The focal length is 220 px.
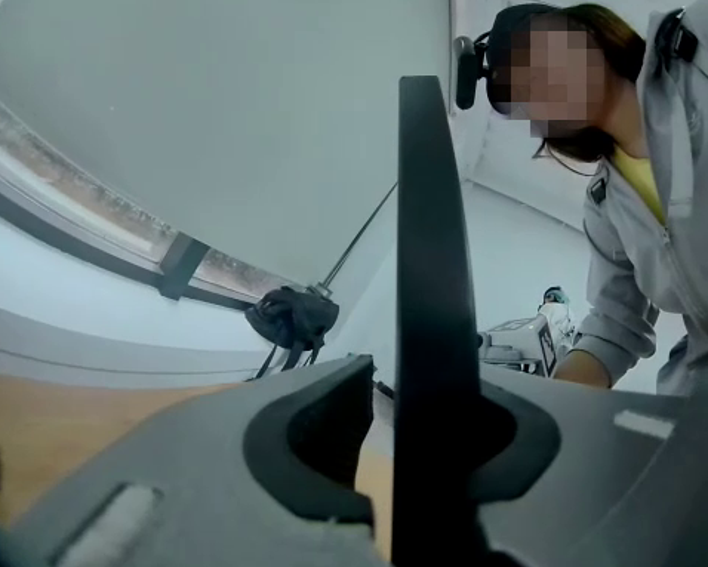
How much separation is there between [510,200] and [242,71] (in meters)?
2.89

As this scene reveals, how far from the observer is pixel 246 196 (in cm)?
67.9

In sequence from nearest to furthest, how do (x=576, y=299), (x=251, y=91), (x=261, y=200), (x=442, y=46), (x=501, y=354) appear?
(x=501, y=354), (x=251, y=91), (x=261, y=200), (x=442, y=46), (x=576, y=299)

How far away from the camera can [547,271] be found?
1.93 meters

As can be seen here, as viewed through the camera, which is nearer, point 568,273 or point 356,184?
point 356,184

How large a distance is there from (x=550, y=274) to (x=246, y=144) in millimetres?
2842

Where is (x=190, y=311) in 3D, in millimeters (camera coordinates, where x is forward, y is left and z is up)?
(697, 551, -108)

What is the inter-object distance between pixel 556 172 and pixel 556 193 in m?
0.33

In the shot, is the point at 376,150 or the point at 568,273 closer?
the point at 376,150

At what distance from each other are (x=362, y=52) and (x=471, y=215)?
2.20 meters

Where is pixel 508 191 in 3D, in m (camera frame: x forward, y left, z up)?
(2.143, -1.852, 1.075)

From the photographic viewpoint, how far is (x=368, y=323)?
5.946 ft

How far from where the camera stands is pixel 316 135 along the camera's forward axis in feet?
2.42

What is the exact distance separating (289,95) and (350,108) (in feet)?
1.04

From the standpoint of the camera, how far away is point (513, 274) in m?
2.06

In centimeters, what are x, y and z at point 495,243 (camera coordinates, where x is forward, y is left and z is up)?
(217.7, -158.5, 41.9)

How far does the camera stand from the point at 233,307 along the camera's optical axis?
0.95m

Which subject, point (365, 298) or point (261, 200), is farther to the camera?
point (365, 298)

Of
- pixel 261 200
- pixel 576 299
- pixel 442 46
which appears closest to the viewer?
pixel 261 200

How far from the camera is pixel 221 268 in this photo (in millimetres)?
898

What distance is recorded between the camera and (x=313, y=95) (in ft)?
2.02

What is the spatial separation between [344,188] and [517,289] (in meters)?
2.10

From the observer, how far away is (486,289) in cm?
211.7
